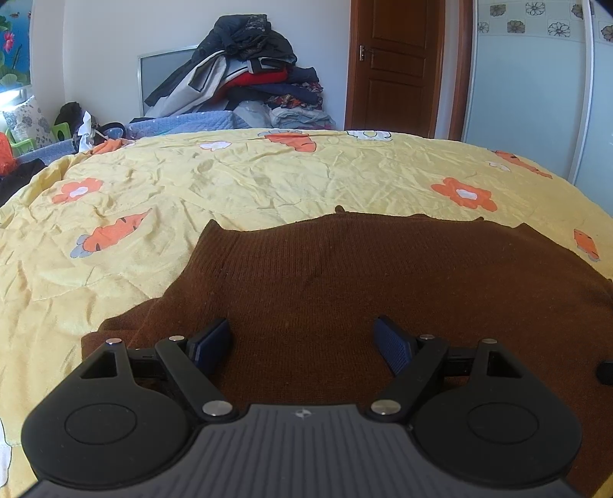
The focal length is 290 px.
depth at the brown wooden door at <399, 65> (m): 2.015
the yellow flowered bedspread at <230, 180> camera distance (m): 0.339
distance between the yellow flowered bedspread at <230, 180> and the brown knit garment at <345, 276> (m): 0.224
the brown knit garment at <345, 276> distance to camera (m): 0.179
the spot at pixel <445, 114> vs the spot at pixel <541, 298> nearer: spot at pixel <541, 298>
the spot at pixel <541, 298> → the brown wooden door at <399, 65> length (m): 2.598
